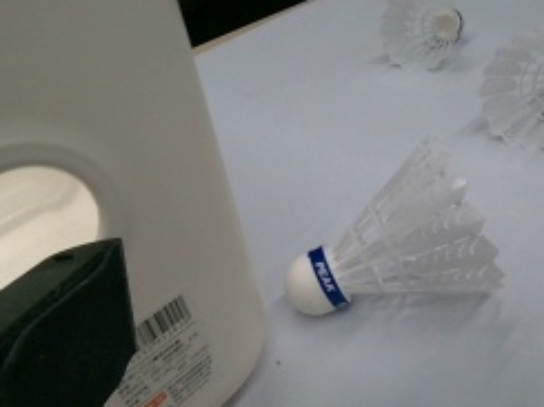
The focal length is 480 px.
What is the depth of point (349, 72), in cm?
39.5
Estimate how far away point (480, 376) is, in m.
0.167
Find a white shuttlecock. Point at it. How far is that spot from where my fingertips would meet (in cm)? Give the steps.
Where the fingertips would meet: pixel (376, 281), depth ≈ 11.2 cm
White shuttlecock: pixel (540, 92), depth ≈ 27.8 cm
Forward = object depth - fingertip depth = 27.8 - 11.2 = 16.6 cm
Right of the fingertips ≈ 11.1 cm
Down from the fingertips ≈ -10.0 cm
Distance = √(forward² + right² + down²) = √(16.6² + 11.1² + (-10.0)²) = 22.3 cm
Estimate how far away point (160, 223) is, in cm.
11.5
